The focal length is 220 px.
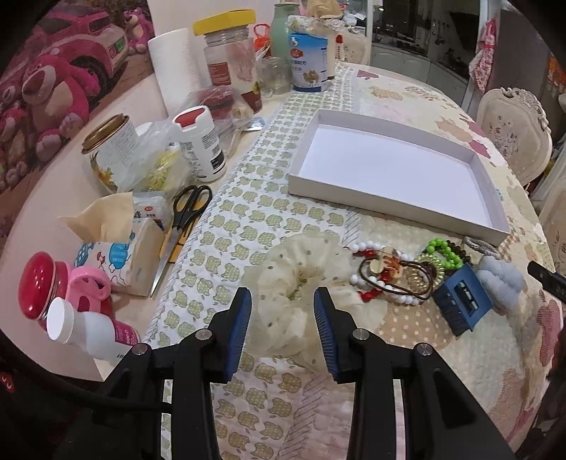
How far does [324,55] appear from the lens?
406 mm

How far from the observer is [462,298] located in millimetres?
164

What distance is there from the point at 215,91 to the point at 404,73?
3399 millimetres

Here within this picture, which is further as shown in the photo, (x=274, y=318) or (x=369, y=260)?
(x=369, y=260)

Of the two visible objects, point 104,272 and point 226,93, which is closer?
point 104,272

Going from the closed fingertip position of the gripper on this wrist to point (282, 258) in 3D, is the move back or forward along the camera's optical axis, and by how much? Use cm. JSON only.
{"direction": "forward", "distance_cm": 6.9}

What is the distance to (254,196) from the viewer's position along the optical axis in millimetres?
285

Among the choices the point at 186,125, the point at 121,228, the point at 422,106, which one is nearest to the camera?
the point at 121,228

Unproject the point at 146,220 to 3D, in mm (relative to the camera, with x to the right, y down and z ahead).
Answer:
(-163, -20, 223)

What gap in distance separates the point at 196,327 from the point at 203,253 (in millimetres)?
84

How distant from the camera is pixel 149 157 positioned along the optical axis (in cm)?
24.6

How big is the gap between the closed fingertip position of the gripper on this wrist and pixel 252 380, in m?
0.10

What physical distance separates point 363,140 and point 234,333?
370 millimetres

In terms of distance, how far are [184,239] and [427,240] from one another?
30.4 cm

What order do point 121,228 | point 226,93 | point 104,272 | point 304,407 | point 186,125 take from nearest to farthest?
point 304,407 → point 104,272 → point 121,228 → point 186,125 → point 226,93

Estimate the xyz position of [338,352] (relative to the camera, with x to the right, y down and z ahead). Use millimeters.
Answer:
(20, 42, 71)

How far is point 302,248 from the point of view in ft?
0.66

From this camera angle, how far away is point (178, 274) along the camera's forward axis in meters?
0.23

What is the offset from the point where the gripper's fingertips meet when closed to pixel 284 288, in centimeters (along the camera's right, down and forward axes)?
(0.1, 0.7, 4.7)

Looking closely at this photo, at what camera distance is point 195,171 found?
291 mm

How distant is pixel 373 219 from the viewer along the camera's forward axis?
0.822 ft

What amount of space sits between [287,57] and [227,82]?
23.1 centimetres

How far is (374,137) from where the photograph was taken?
13.63 inches

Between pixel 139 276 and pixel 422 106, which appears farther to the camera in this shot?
pixel 422 106

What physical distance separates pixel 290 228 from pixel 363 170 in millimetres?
149

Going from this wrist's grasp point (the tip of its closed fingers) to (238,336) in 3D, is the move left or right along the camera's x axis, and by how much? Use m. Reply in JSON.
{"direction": "left", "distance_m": 0.019}

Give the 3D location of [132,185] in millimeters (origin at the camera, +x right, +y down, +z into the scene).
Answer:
(-204, -71, 236)
